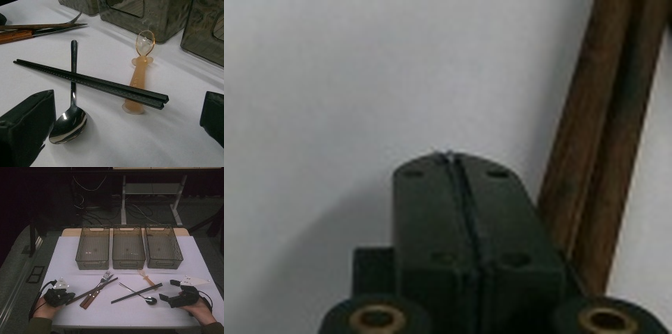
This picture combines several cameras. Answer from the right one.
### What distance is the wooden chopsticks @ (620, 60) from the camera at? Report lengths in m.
approx. 0.125 metres

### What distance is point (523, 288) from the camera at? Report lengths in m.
approx. 0.074 metres

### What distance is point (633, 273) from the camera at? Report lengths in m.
approx. 0.118 metres

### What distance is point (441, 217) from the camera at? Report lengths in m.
approx. 0.085 metres

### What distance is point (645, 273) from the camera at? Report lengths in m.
approx. 0.118 metres

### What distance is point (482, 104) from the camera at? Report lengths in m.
approx. 0.126 metres

